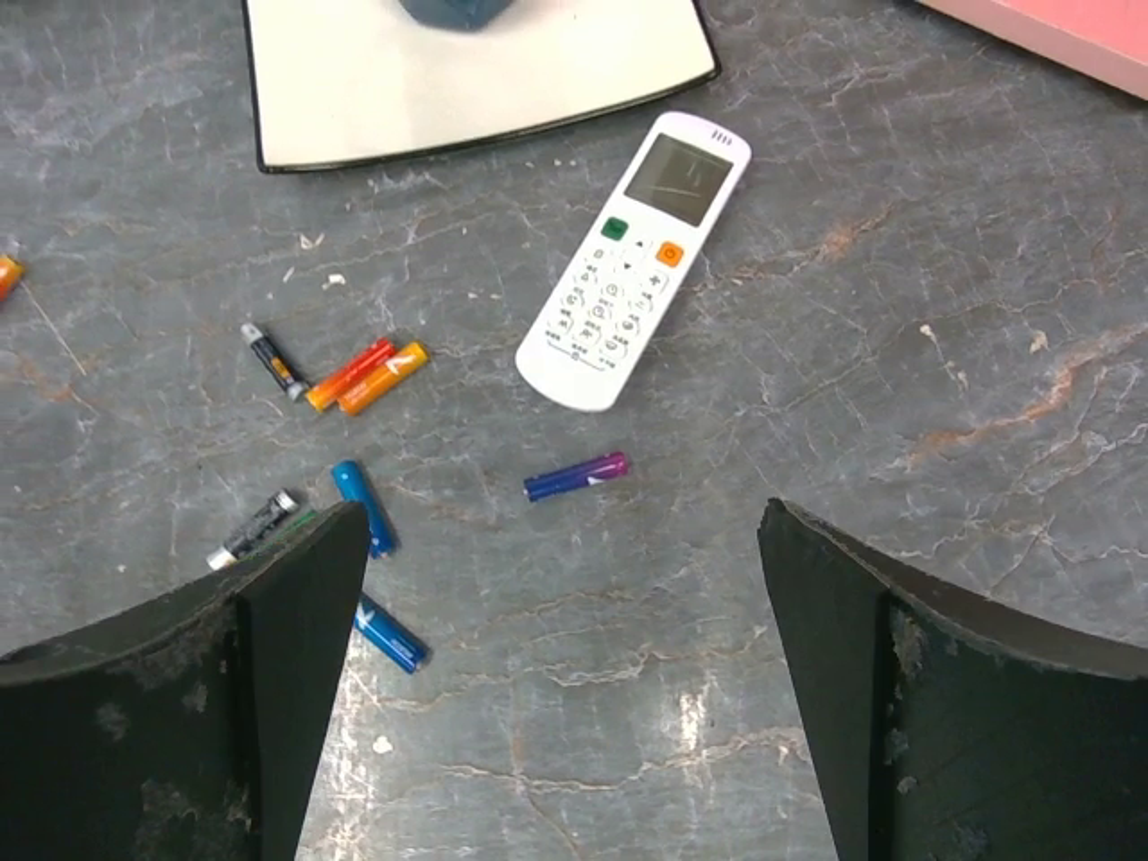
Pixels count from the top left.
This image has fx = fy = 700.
true width of the remote control located at <632, 260> ... 2 inches
